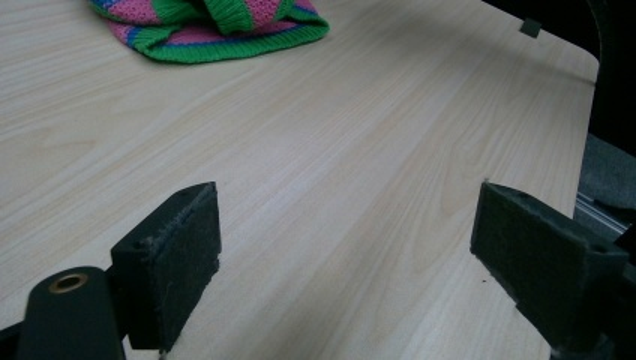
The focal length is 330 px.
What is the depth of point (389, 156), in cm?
20.6
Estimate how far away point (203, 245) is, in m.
0.08
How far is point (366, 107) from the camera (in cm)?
23.2
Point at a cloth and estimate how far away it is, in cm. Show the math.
Position in the image: (191, 32)
Endpoints: (111, 31), (327, 31)
Size in pixels = 327 - 111 = 216 px
Actual size ≈ 15.9 cm
Depth = focal length · actual size / size in pixels = 330 · 15.9 / 216 = 24.3 cm
